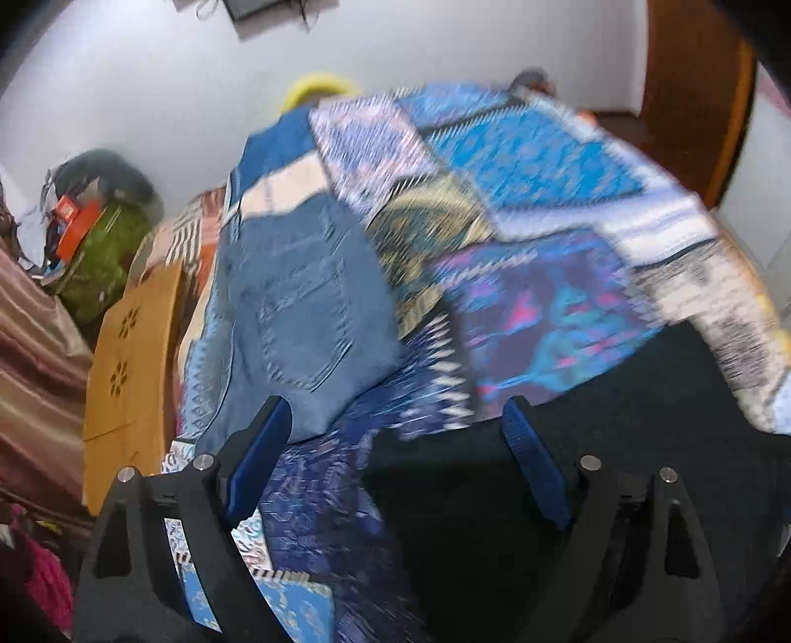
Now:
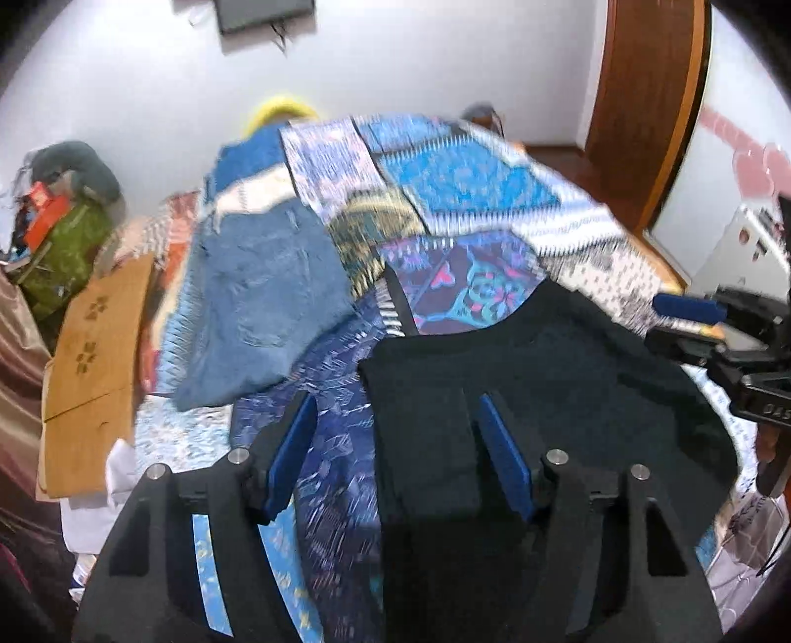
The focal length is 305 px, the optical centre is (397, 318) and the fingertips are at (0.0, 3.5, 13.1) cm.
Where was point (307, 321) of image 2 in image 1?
[343, 367]
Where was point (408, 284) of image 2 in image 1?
[473, 328]
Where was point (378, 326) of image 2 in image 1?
[432, 399]
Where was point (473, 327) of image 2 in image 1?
[561, 392]
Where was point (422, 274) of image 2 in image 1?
[492, 311]
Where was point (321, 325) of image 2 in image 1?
[359, 378]
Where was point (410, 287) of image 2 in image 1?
[476, 334]
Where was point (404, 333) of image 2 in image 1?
[470, 411]
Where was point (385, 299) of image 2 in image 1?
[443, 356]
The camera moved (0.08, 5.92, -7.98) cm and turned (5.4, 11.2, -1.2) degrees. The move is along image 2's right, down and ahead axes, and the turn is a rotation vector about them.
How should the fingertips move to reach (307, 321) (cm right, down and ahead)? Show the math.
Match in image 1: (343, 367)
Lens distortion: small
Without the rotation = (343, 367) rotated by (-5.4, -11.2, 1.2) degrees = (275, 399)
Parallax in y = 399 - 321 = 78 px
Pixels from centre = 399 - 318 = 81 px
Depth = (focal length * move down - pixels from centre * move ahead) / parallax = (305 * 5.92 - 81 * (-7.98)) / 78 = (1805.6 - (-646.38)) / 78 = 2451.98 / 78 = 31.4 cm
Right of the camera ≈ -9.5 cm
Down from the camera ≈ 0.3 cm
From the fingertips = (right, down, depth) - fingertips = (-9.5, 0.3, 31.4) - (0.0, 3.5, 13.1) = (-9.5, -3.2, 18.3) cm
Between the fingers? no
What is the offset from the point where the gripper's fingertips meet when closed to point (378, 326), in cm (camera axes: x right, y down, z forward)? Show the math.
Match in image 1: (432, 399)
Lens distortion: small
Without the rotation = (432, 399) rotated by (-5.4, -11.2, 1.2) degrees = (370, 431)
Parallax in y = 431 - 326 = 105 px
Pixels from centre = 431 - 318 = 113 px
Depth = (focal length * move down - pixels from centre * move ahead) / parallax = (305 * 5.92 - 113 * (-7.98)) / 105 = (1805.6 - (-901.74)) / 105 = 2707.34 / 105 = 25.8 cm
Right of the camera = (x - centre x) * depth / focal length = (378 - 397) * 25.8 / 305 = -1.6 cm
Down from the camera = (y - centre y) * depth / focal length = (326 - 318) * 25.8 / 305 = 0.7 cm
From the fingertips = (right, down, depth) - fingertips = (-1.6, 0.7, 25.8) - (0.0, 3.5, 13.1) = (-1.6, -2.8, 12.7) cm
Between the fingers? no
